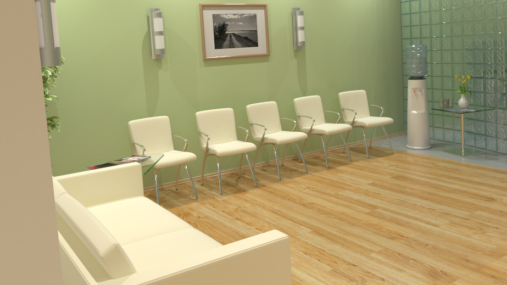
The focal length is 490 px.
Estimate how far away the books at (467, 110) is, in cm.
645.9
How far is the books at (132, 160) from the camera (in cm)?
459.2
